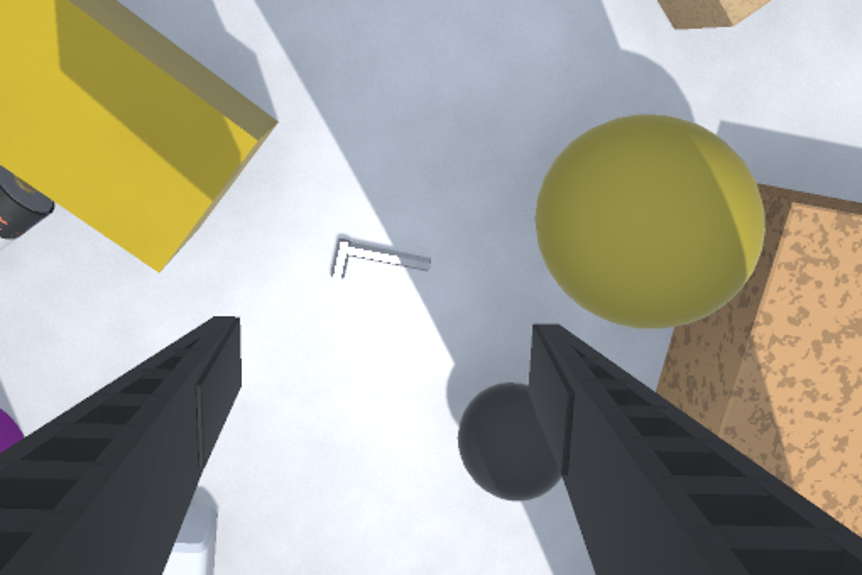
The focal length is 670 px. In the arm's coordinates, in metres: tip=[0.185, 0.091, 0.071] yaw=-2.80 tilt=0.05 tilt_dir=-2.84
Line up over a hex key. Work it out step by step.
Hex key: at (374, 254)
Spot straight below the gripper: (375, 226)
Offset right in the image ~ 0.000 m
Offset up in the image ~ -0.009 m
Image right, in the arm's axes = (cos(yaw), sin(yaw)) = (cos(-2.80), sin(-2.80)) = (-0.942, -0.335)
Image up, in the arm's axes = (-sin(yaw), cos(yaw)) = (0.335, -0.942)
Move = offset right * image right + offset up * image up = 0.000 * (-0.942, -0.335) + (-0.009) * (0.335, -0.942) = (-0.003, 0.008) m
Target = tip + move = (0.185, 0.091) + (-0.003, 0.008) = (0.182, 0.099) m
Distance to move = sqrt((-0.003)**2 + 0.008**2) = 0.009 m
Already lined up (within 0.02 m)? 0.009 < 0.02, so yes
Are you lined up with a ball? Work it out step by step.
Ball: at (649, 222)
Spot straight below the gripper: (375, 226)
Offset right in the image ~ 0.072 m
Offset up in the image ~ 0.019 m
Image right, in the arm's axes = (cos(yaw), sin(yaw)) = (cos(-2.80), sin(-2.80)) = (-0.942, -0.335)
Image up, in the arm's axes = (-sin(yaw), cos(yaw)) = (0.335, -0.942)
Move = offset right * image right + offset up * image up = 0.072 * (-0.942, -0.335) + 0.019 * (0.335, -0.942) = (-0.061, -0.042) m
Target = tip + move = (0.185, 0.091) + (-0.061, -0.042) = (0.124, 0.049) m
Distance to move = sqrt((-0.061)**2 + (-0.042)**2) = 0.074 m
Lined up (within 0.02 m)? 0.074 >= 0.02, so no
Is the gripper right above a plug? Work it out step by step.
Plug: at (186, 574)
Spot straight below the gripper: (375, 226)
Offset right in the image ~ -0.066 m
Offset up in the image ~ -0.123 m
Image right, in the arm's axes = (cos(yaw), sin(yaw)) = (cos(-2.80), sin(-2.80)) = (-0.942, -0.335)
Image up, in the arm's axes = (-sin(yaw), cos(yaw)) = (0.335, -0.942)
Move = offset right * image right + offset up * image up = -0.066 * (-0.942, -0.335) + (-0.123) * (0.335, -0.942) = (0.021, 0.138) m
Target = tip + move = (0.185, 0.091) + (0.021, 0.138) = (0.206, 0.229) m
Distance to move = sqrt(0.021**2 + 0.138**2) = 0.140 m
Lined up (within 0.02 m)? 0.140 >= 0.02, so no
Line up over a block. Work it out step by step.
Block: at (93, 109)
Spot straight below the gripper: (375, 226)
Offset right in the image ~ -0.078 m
Offset up in the image ~ 0.045 m
Image right, in the arm's axes = (cos(yaw), sin(yaw)) = (cos(-2.80), sin(-2.80)) = (-0.942, -0.335)
Image up, in the arm's axes = (-sin(yaw), cos(yaw)) = (0.335, -0.942)
Move = offset right * image right + offset up * image up = -0.078 * (-0.942, -0.335) + 0.045 * (0.335, -0.942) = (0.089, -0.016) m
Target = tip + move = (0.185, 0.091) + (0.089, -0.016) = (0.274, 0.075) m
Distance to move = sqrt(0.089**2 + (-0.016)**2) = 0.090 m
Already lined up (within 0.02 m)? 0.090 >= 0.02, so no
